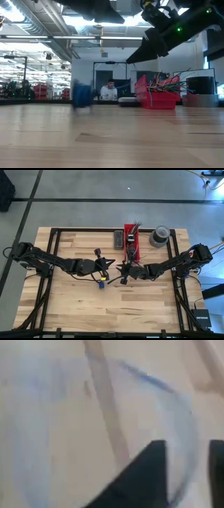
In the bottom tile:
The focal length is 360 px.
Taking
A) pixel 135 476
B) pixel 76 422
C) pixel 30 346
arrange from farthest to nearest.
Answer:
pixel 30 346, pixel 76 422, pixel 135 476

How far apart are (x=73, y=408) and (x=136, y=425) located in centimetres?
4.8

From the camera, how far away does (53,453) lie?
240 millimetres

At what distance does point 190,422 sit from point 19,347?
14.6cm

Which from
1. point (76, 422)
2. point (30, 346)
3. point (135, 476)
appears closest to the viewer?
point (135, 476)

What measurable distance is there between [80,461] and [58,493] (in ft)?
0.084

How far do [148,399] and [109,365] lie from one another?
0.147 feet

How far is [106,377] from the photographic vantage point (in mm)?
289

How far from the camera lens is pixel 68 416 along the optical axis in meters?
0.260

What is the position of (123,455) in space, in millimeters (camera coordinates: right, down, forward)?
(9, 21, 251)

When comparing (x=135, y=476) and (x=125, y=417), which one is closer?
(x=135, y=476)

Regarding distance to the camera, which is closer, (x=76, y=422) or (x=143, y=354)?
(x=76, y=422)

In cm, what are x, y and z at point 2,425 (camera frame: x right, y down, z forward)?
(-7.0, 0.0, 24.5)

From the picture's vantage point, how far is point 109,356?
0.304m

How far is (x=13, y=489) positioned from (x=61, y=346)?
130 mm

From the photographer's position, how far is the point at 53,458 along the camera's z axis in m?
0.238

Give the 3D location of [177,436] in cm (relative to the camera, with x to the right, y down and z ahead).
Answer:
(5.0, 0.9, 26.9)

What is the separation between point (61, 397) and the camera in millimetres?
268

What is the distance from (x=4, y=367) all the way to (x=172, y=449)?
0.137 meters

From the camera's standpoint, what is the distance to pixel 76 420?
0.258 m

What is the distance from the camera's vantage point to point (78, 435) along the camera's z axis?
0.827 ft

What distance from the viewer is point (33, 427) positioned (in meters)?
0.248
